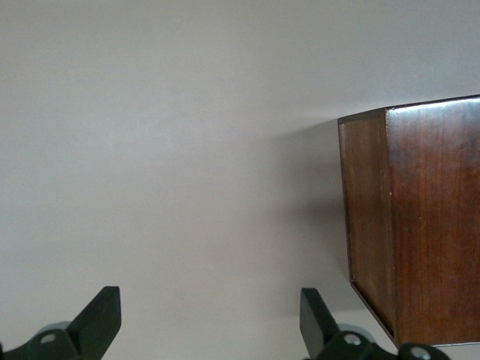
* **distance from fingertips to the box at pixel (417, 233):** 0.363 m
